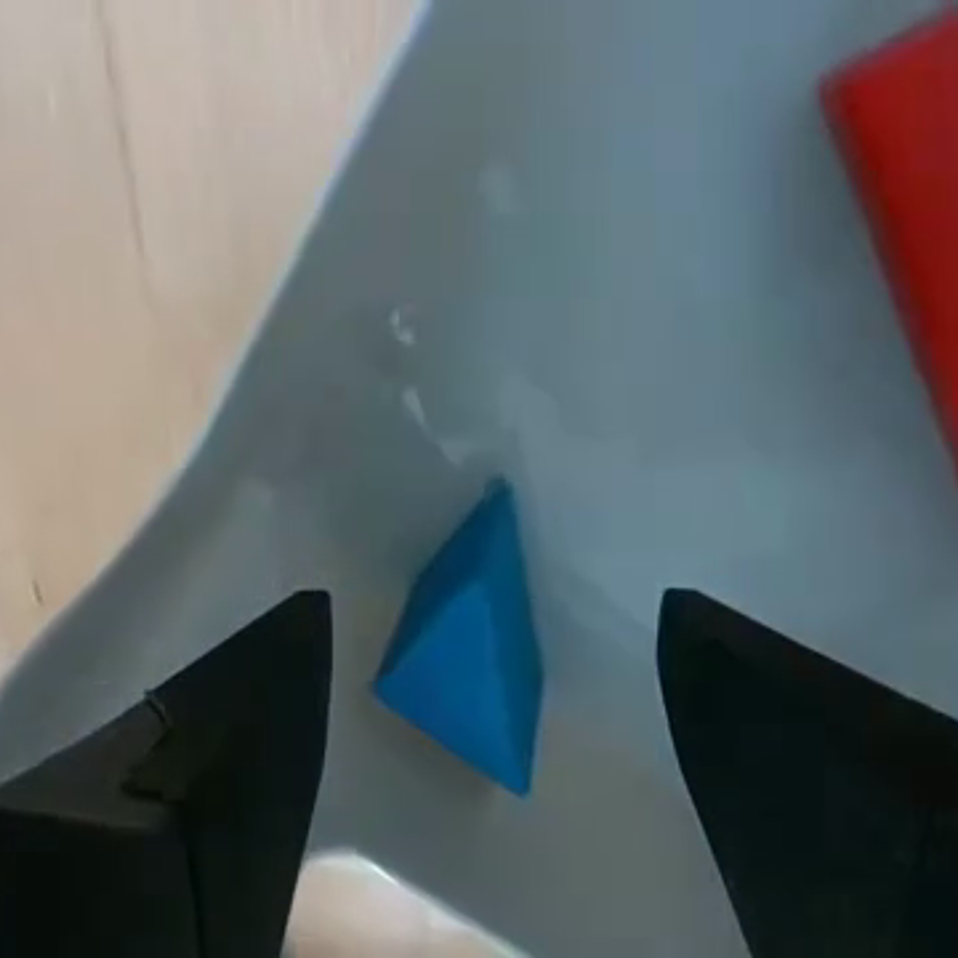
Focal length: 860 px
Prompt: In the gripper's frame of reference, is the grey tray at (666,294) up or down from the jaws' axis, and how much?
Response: Up: 37 millimetres

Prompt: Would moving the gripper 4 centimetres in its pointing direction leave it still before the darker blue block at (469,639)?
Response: No

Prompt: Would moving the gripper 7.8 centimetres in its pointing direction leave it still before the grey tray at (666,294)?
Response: No

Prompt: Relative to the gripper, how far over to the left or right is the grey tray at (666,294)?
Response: Right: 32 millimetres

